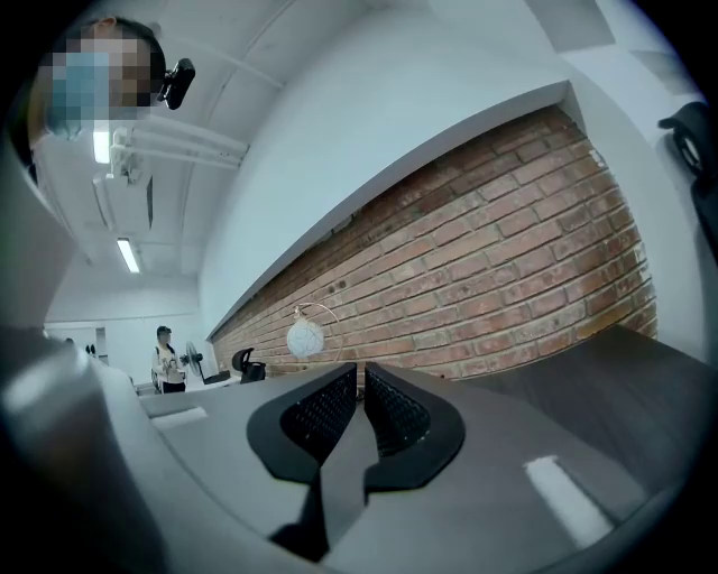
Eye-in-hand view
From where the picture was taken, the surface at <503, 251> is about thirty-eight centimetres away.
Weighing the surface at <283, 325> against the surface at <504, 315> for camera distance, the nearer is the surface at <504, 315>.
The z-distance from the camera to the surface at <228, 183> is one hundred fifty-five centimetres.
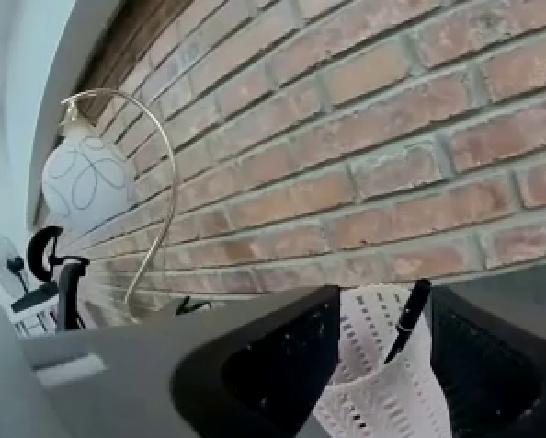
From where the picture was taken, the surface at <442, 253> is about twenty-nine centimetres away.
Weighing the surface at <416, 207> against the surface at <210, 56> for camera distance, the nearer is the surface at <416, 207>.
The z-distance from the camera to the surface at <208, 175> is fifty-one centimetres.
